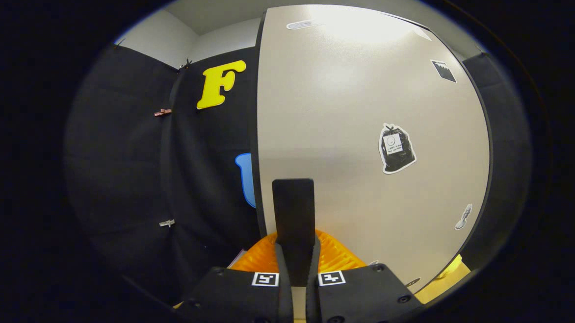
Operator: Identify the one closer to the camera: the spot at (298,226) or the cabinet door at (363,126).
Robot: the spot at (298,226)
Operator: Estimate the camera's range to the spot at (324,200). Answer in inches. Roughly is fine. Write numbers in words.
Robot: six inches
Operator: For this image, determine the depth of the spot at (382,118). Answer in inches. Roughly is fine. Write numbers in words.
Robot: five inches
